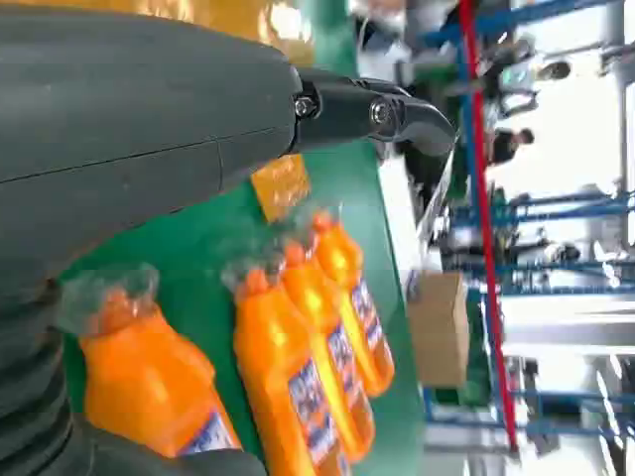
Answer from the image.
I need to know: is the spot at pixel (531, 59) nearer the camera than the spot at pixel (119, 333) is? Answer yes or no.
no
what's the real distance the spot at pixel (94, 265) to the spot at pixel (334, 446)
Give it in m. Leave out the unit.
0.307
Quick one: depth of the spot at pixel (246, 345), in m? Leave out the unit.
0.406
